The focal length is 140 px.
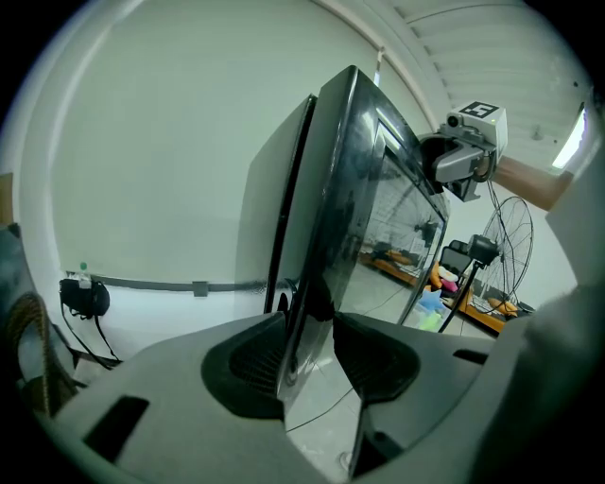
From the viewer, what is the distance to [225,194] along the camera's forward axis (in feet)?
1.890

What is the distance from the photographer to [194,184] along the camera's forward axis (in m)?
0.492

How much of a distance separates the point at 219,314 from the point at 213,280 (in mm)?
187

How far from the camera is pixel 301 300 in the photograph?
0.273 feet

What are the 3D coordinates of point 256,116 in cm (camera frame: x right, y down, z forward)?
(-22.9, -57.1, 50.6)

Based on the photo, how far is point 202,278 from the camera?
25.82 inches

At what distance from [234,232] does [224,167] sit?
30.5 cm

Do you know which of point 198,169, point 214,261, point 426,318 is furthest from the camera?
point 426,318

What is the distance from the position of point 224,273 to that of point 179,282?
259 millimetres

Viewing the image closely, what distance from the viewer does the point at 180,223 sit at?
1.684 ft

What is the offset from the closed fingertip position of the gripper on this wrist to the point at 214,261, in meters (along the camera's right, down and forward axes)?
(-0.488, 0.045, 0.550)

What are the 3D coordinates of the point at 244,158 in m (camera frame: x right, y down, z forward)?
(-0.281, -0.377, 0.558)

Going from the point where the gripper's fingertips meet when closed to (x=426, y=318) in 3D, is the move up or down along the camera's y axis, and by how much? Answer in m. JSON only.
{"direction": "down", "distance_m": 0.773}

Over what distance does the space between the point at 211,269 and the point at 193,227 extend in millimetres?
243

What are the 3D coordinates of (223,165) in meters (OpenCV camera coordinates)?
(-0.363, -0.333, 0.527)

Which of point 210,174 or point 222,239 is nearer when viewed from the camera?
point 210,174

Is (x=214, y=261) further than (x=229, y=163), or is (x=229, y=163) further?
(x=214, y=261)

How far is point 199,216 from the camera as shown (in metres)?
0.551

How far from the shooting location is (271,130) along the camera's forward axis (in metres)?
0.566

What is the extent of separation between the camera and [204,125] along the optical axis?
1.370ft

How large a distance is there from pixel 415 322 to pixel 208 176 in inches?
76.31

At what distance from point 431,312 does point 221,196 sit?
2.140 m

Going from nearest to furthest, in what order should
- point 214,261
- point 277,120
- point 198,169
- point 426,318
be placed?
point 198,169 < point 277,120 < point 214,261 < point 426,318

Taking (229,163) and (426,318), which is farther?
(426,318)

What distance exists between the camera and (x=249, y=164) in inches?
22.78

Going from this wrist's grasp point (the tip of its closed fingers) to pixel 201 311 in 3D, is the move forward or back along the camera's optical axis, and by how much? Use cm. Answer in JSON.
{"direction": "forward", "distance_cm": 49.0}

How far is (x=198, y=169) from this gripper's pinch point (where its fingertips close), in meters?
0.693
